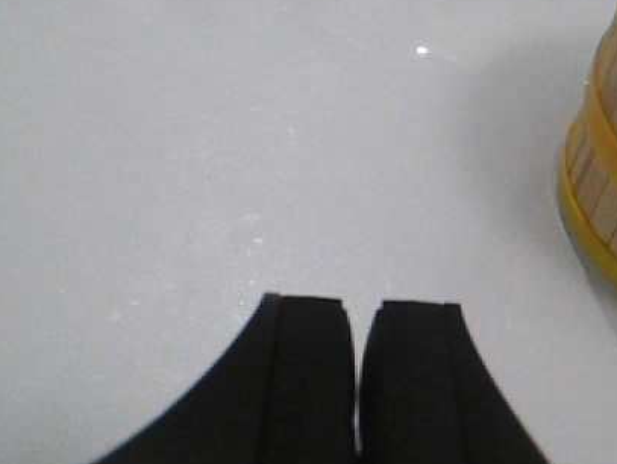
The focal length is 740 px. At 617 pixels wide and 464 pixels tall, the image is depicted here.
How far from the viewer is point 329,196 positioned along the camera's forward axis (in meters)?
0.42

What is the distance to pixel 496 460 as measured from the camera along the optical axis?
0.268 feet

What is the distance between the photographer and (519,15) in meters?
0.54

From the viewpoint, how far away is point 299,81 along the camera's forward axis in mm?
480

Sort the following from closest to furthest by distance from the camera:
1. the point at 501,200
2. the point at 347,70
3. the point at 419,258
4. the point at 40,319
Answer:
1. the point at 40,319
2. the point at 419,258
3. the point at 501,200
4. the point at 347,70

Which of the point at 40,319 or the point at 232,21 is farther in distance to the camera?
the point at 232,21

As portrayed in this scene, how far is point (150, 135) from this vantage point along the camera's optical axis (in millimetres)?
440

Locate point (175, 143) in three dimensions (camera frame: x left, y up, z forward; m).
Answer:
(0.077, 0.052, 0.437)

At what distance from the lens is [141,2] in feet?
1.73

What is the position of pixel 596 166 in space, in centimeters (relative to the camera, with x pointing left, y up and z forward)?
(-14.8, 3.4, 37.4)

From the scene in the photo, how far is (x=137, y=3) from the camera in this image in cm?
52.7

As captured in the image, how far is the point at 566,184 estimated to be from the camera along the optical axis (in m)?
0.41

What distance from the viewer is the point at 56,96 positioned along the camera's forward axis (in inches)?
18.13

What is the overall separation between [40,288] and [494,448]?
32.5 cm

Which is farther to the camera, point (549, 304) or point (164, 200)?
point (164, 200)

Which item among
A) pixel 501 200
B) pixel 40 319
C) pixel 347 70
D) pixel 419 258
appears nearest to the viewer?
pixel 40 319

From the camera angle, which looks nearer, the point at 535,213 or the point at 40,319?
the point at 40,319

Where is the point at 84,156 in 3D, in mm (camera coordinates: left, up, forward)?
(126, 43, 427)

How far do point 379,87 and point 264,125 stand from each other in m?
0.08

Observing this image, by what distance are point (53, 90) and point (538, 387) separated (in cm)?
32.9

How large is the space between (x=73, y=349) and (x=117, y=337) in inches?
0.76

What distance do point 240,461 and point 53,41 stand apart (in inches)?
18.50

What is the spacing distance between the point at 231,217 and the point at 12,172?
123 mm
